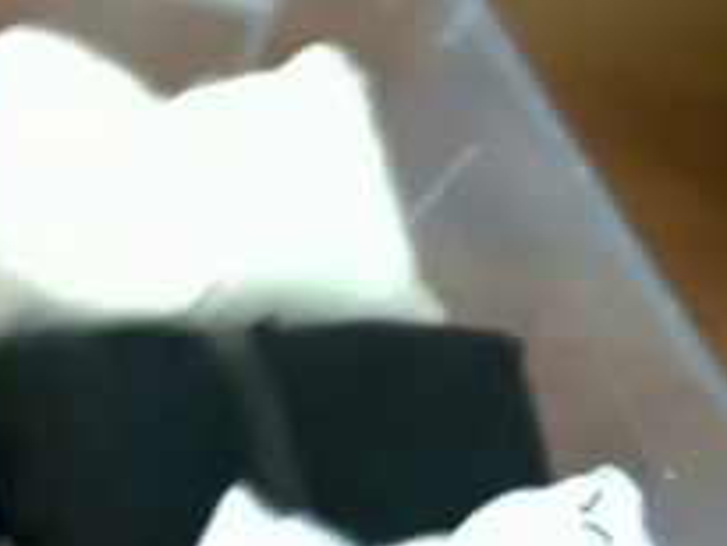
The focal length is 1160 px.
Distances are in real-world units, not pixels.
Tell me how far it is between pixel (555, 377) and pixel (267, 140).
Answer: 154 mm
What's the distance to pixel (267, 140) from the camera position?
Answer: 489 mm
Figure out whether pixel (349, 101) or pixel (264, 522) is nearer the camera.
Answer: pixel (264, 522)
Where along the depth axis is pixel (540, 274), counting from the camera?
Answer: 492 mm
